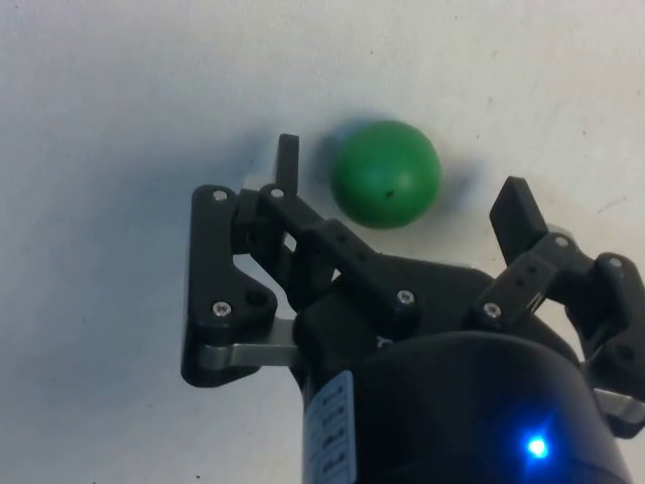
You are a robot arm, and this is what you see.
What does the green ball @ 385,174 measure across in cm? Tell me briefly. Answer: Something like 4.2 centimetres.
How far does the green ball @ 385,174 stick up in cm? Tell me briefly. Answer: Its top is 4.1 centimetres up.
